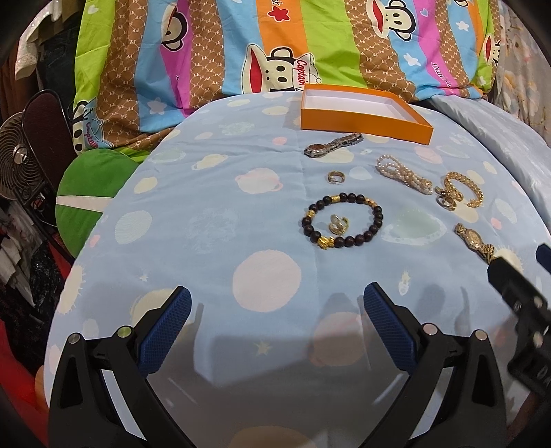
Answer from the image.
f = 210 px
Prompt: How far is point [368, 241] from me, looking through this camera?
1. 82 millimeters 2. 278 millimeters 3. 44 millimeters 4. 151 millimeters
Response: 4.

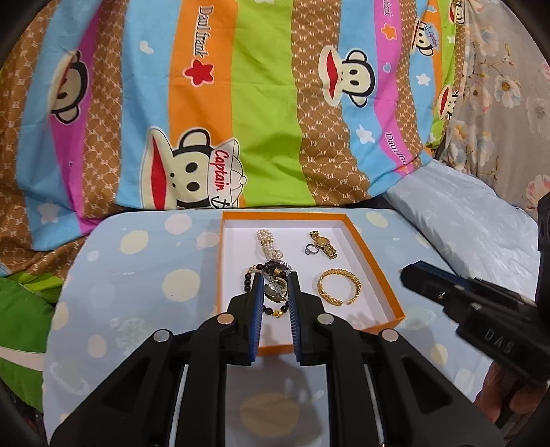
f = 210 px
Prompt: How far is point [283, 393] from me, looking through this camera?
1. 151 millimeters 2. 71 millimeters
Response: 1.

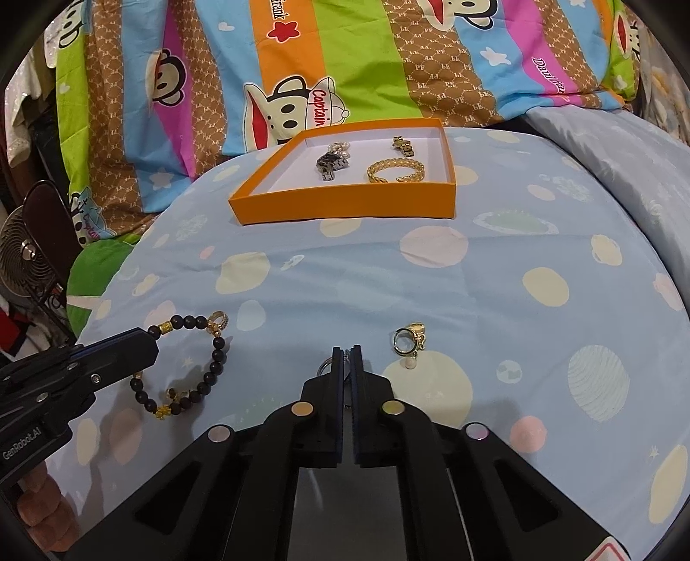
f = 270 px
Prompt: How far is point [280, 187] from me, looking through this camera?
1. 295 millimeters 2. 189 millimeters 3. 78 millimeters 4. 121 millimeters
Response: 1.

